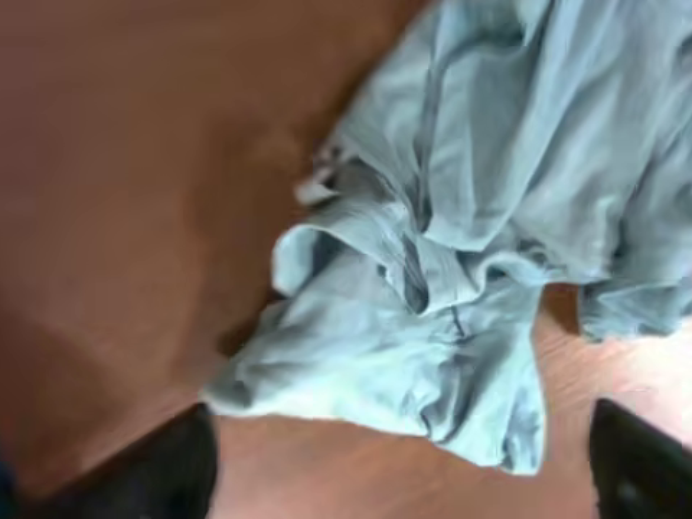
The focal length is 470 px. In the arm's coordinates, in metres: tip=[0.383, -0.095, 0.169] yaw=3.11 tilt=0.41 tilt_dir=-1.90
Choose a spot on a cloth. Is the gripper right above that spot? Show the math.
Cloth: pixel (573, 136)
Spot straight below the gripper: (366, 303)
Offset right in the image: about 0.119 m
Offset up in the image: about 0.096 m
Image right, in the arm's axes = (cos(yaw), sin(yaw)) = (cos(3.11), sin(3.11)) = (-1.000, 0.032)
Image up, in the arm's axes = (-sin(yaw), cos(yaw)) = (-0.032, -1.000)
Move = offset right * image right + offset up * image up = 0.119 * (-1.000, 0.032) + 0.096 * (-0.032, -1.000) = (-0.122, -0.092) m
New position = tip + move = (0.383, -0.095) + (-0.122, -0.092) = (0.261, -0.187) m
Length of the move = sqrt((-0.122)^2 + (-0.092)^2) = 0.153 m
Lined up (within 0.02 m)? 0.153 >= 0.02, so no
